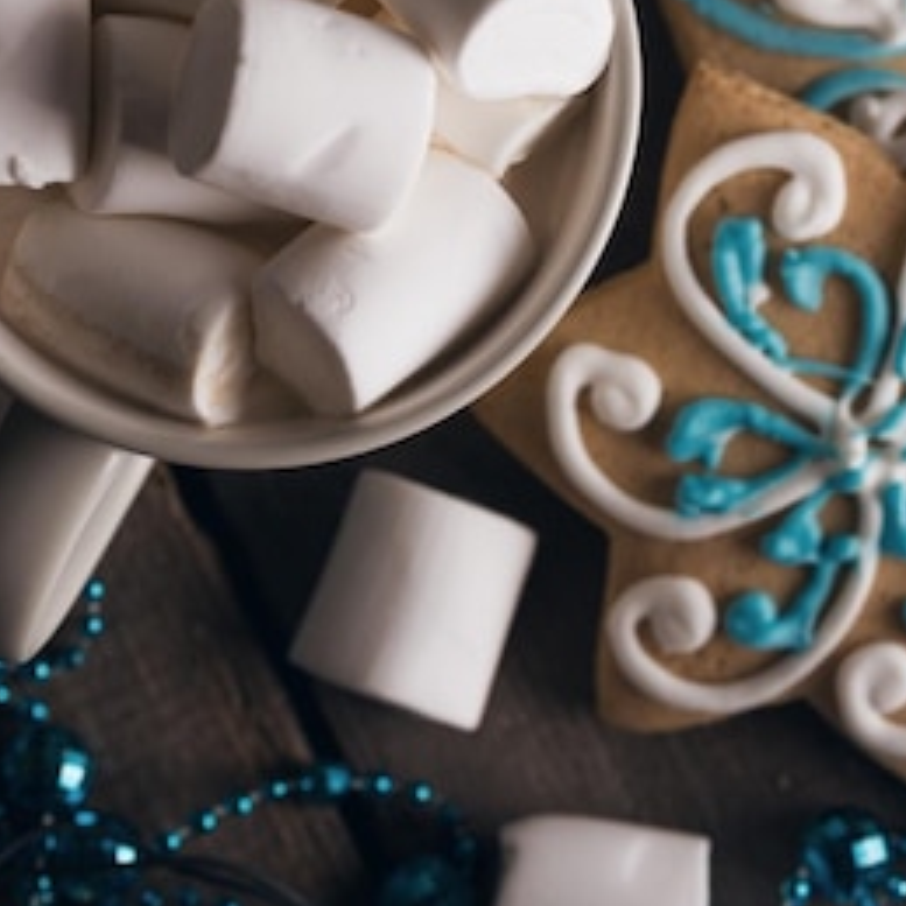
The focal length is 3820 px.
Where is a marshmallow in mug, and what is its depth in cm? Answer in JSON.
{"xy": [141, 309], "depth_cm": 41.2}
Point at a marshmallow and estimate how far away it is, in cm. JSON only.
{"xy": [390, 288], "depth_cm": 40.8}
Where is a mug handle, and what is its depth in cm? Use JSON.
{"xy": [29, 533], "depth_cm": 42.9}
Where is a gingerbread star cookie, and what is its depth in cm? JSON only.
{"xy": [872, 428], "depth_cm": 50.5}
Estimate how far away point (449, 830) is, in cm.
51.8
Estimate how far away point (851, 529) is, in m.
0.508
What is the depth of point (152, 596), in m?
0.518
